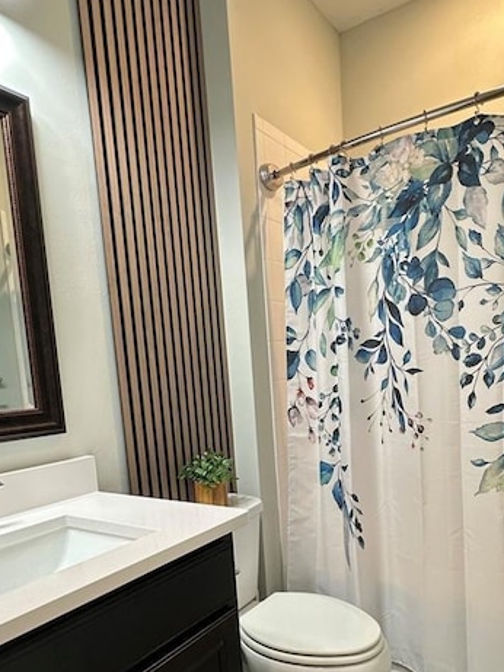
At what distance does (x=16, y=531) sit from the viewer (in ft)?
3.47

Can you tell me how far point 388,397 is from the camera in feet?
5.41

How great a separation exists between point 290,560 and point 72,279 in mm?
1248

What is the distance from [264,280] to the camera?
1.92 meters

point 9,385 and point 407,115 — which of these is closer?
point 9,385

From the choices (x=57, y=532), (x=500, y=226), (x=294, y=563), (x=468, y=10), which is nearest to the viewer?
(x=57, y=532)

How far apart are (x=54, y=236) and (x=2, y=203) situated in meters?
0.14

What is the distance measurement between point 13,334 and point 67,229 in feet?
1.09

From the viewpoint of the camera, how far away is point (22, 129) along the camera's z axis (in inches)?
55.2

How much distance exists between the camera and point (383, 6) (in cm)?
244

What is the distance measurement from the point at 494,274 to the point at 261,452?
950 mm

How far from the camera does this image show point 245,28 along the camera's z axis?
1982mm

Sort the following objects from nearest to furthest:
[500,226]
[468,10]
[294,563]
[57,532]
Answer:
[57,532], [500,226], [294,563], [468,10]

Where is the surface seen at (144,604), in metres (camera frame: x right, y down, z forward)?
(-0.19, 0.47, 0.82)

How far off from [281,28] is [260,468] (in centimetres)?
166

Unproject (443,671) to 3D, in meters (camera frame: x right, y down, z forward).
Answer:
(0.66, 1.15, 1.50)

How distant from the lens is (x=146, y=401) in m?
1.56

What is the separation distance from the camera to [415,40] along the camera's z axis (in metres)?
2.39

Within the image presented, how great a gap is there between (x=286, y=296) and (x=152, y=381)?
0.60 m

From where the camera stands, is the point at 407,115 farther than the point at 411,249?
Yes

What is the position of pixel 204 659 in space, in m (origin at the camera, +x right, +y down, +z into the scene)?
(-0.10, 0.66, 0.93)

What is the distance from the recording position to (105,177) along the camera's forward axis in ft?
5.17

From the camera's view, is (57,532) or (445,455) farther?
(445,455)
